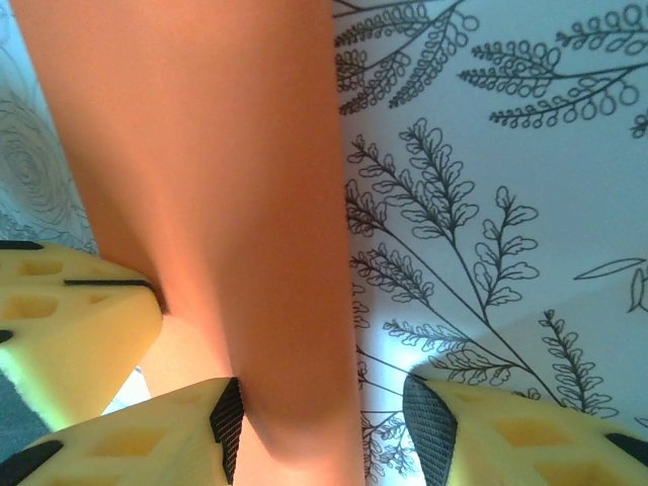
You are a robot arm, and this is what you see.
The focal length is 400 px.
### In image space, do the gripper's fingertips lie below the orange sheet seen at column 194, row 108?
Yes.

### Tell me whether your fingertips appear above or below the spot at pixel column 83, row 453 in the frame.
Above.

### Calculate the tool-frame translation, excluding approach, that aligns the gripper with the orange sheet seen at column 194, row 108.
Left by 2.7 cm, up by 6.3 cm.

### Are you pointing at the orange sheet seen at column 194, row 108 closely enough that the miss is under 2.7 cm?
No.

